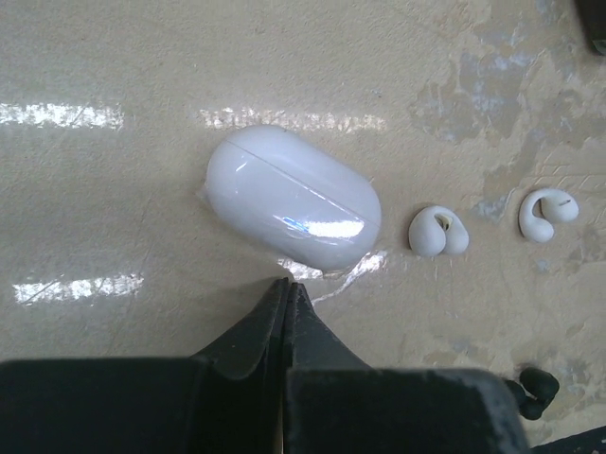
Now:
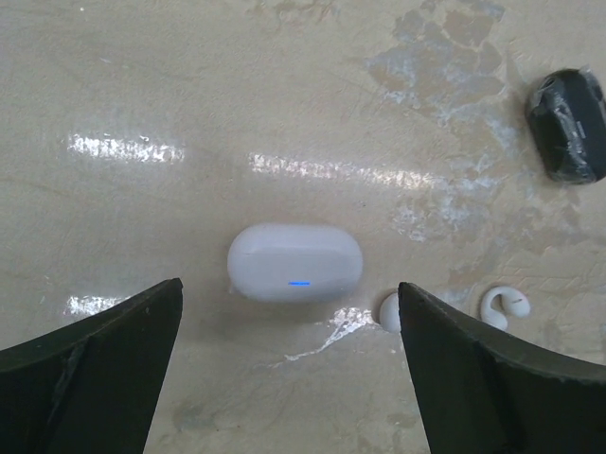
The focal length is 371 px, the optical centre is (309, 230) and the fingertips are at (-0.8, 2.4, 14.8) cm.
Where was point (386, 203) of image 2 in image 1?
[407, 93]
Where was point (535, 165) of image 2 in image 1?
[575, 35]
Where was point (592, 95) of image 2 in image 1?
out of view
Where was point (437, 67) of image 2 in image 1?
out of view
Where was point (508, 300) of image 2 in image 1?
[554, 203]
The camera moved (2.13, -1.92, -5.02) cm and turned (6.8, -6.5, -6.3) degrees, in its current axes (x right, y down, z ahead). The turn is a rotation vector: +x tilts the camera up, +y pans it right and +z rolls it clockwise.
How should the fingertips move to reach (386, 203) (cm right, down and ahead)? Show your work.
In image 1: (407, 93)
Lens distortion: small
With the camera's turn undone = (407, 93) rotated by (-6.8, 6.5, 6.3) degrees = (462, 151)
Disparity in x = 462 − 386 = 76 px
Pixels from centre = 462 − 309 = 153 px
Depth = (focal length × move right − pixels from centre × move ahead) ÷ disparity = (371 × 2.13 − 153 × (-5.02)) ÷ 76 = (790.23 − (-768.06)) ÷ 76 = 1558.29 ÷ 76 = 20.5 cm
Right of the camera = (x − centre x) × depth ÷ focal length = (386 − 309) × 20.5 ÷ 371 = 4.3 cm
Down from the camera = (y − centre y) × depth ÷ focal length = (203 − 230) × 20.5 ÷ 371 = -1.5 cm
Offset = (right, down, depth) − fingertips = (4.3, -1.5, 20.5) − (-0.8, 2.4, 14.8) = (5.1, -3.9, 5.7) cm
Between the fingers? no
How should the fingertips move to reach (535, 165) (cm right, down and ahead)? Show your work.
In image 1: (575, 35)
Lens distortion: small
With the camera's turn undone = (575, 35) rotated by (-6.8, 6.5, 6.3) degrees = (647, 106)
Disparity in x = 647 − 535 = 112 px
Pixels from centre = 647 − 309 = 338 px
Depth = (focal length × move right − pixels from centre × move ahead) ÷ disparity = (371 × 2.13 − 338 × (-5.02)) ÷ 112 = (790.23 − (-1696.76)) ÷ 112 = 2486.99 ÷ 112 = 22.2 cm
Right of the camera ≈ 13.7 cm
Down from the camera ≈ -4.0 cm
Offset = (right, down, depth) − fingertips = (13.7, -4.0, 22.2) − (-0.8, 2.4, 14.8) = (14.5, -6.4, 7.4) cm
Between the fingers? no
